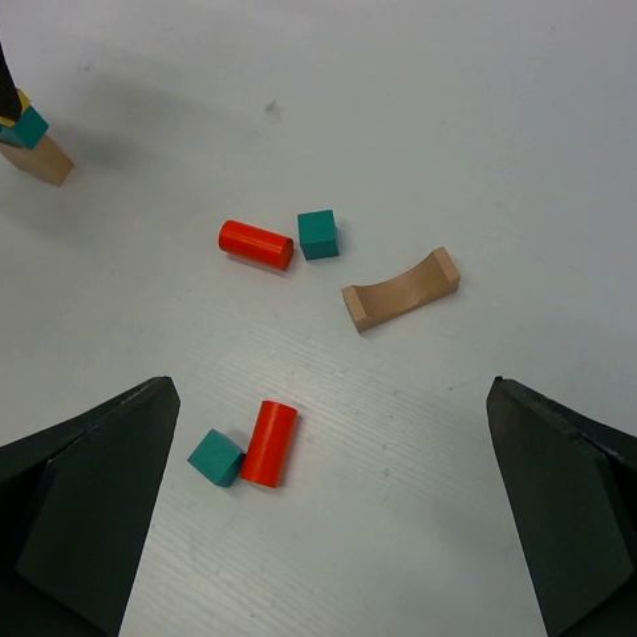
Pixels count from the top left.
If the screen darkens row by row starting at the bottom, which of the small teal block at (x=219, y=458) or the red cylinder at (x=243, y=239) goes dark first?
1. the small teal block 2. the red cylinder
1.

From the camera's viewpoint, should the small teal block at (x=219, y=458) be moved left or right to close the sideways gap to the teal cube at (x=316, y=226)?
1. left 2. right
2.

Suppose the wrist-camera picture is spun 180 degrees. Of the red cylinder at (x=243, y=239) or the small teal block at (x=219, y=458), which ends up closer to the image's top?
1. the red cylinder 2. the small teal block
2.

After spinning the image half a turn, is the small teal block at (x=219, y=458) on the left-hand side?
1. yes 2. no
2.

